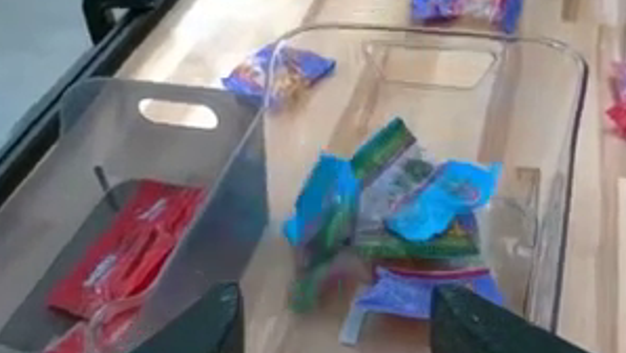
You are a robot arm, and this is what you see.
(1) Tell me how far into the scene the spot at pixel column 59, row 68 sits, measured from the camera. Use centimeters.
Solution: around 237.3 cm
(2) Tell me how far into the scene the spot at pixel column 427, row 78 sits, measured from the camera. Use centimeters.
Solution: around 53.4 cm
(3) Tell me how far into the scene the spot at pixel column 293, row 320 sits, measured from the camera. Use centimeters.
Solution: around 37.8 cm
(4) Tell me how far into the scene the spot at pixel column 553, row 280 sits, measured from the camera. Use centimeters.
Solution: around 38.1 cm
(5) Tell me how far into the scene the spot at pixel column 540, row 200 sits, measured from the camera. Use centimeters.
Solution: around 42.7 cm
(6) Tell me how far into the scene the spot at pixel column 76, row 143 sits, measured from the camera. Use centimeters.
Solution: around 44.6 cm
